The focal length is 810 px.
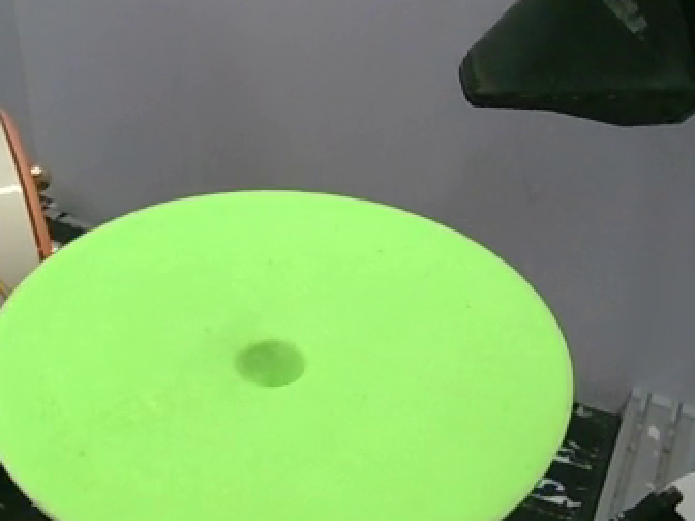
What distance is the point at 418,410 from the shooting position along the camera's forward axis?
95 mm

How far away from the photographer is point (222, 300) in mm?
111

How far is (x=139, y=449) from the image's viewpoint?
0.285ft

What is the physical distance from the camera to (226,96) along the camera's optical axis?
81.7cm

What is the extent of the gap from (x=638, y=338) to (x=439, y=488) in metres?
0.73

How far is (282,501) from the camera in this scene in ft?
0.27

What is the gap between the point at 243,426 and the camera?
0.09 meters

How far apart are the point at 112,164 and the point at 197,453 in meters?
0.90

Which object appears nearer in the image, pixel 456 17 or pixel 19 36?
pixel 456 17

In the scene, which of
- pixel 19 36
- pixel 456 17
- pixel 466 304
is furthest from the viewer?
pixel 19 36

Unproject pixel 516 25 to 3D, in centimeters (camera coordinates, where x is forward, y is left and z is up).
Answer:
(23.8, -4.7, 6.5)

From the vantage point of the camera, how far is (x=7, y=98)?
36.40 inches

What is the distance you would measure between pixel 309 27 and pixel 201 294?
26.02 inches

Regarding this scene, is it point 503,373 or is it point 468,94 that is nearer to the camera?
point 503,373

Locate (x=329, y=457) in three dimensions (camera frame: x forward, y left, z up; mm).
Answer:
(88, 2, -22)

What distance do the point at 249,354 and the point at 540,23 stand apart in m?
0.17

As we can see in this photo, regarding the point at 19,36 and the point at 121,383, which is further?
the point at 19,36

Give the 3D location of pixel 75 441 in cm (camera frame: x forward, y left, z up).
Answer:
(8.7, 3.0, -2.0)

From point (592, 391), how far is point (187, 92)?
50.4 cm

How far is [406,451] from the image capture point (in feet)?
0.29

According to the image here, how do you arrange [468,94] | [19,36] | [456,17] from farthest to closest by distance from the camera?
[19,36] > [456,17] > [468,94]

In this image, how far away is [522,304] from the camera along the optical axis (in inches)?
4.35

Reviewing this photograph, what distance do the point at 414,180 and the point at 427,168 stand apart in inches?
0.73
